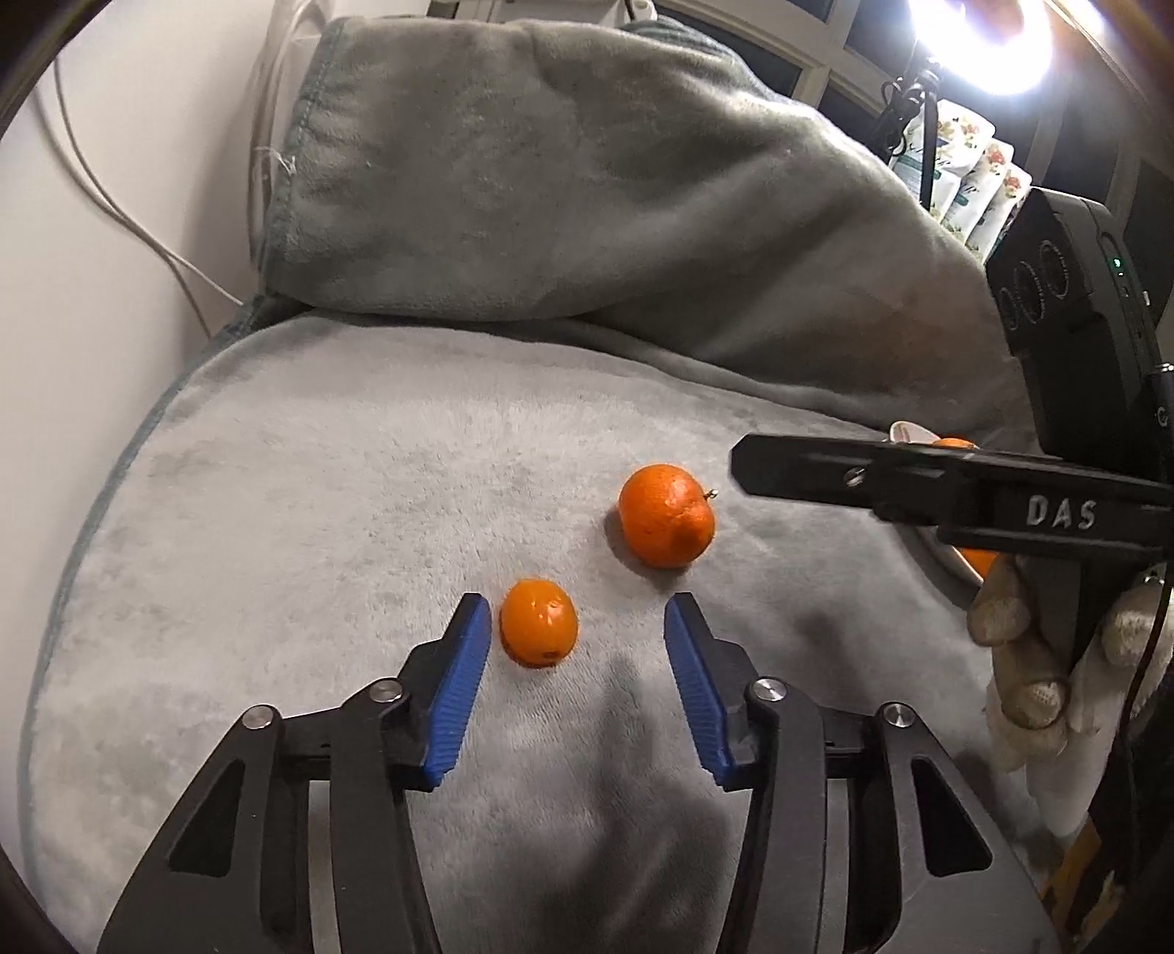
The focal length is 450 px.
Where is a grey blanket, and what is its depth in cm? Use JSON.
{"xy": [330, 500], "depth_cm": 15.5}
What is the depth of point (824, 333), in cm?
28.4
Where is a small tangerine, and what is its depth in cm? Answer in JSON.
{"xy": [537, 623], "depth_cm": 13.3}
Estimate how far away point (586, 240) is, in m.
0.222
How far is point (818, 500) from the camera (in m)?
0.115
